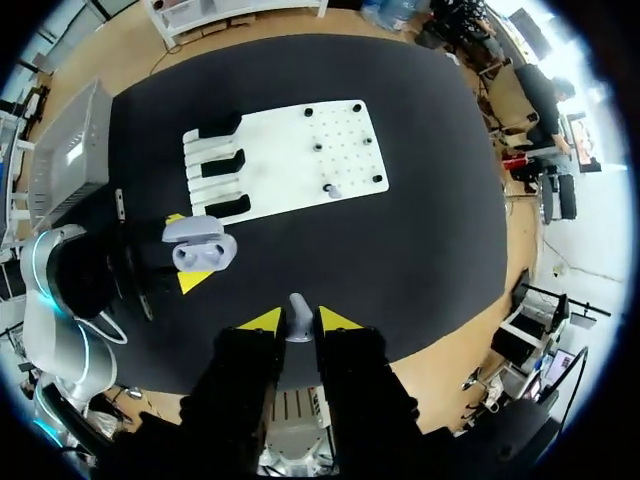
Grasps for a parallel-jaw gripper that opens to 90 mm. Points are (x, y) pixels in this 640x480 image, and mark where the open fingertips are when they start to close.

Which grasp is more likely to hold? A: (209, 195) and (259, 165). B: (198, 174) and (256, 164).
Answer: B

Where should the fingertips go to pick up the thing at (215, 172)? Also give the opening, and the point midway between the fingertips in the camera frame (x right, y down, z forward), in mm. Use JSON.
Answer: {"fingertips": [[223, 153], [228, 182]], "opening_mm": 43, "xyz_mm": [-113, -91, 269]}

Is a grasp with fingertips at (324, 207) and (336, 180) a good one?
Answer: Yes

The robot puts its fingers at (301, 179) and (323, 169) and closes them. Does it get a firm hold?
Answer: No

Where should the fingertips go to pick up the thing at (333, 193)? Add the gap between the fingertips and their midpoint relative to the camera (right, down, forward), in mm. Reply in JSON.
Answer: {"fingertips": [[319, 200], [340, 187]], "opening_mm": 35, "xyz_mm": [31, -55, 291]}

